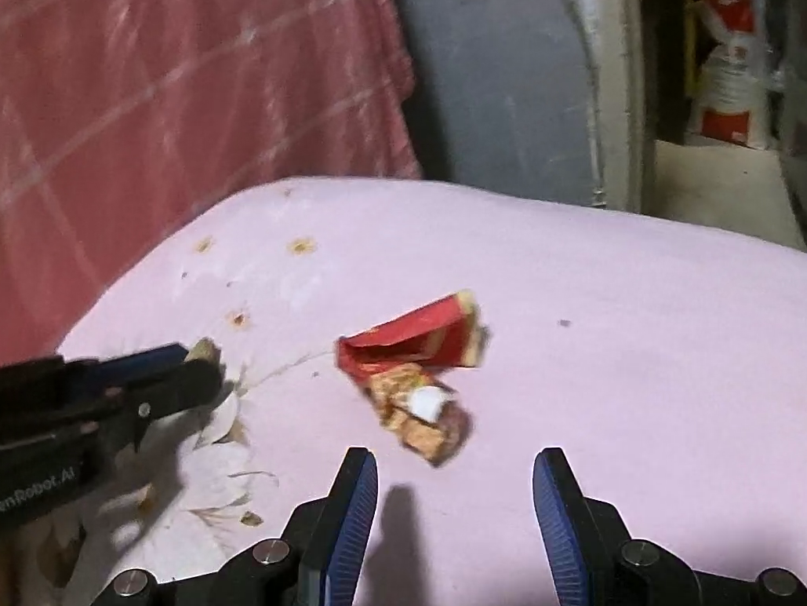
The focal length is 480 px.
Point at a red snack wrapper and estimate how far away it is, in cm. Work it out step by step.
Position in the image: (441, 335)
Endpoints: (336, 353), (480, 326)
Size in the image = sqrt((480 - 336)**2 + (353 - 326)**2) = 147 px
Actual size ~ 4.9 cm
Distance from the camera = focal length * actual size / size in the image = 480 * 4.9 / 147 = 16.0 cm
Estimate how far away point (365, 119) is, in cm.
46.7
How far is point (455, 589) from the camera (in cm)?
11.2
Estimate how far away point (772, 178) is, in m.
1.015
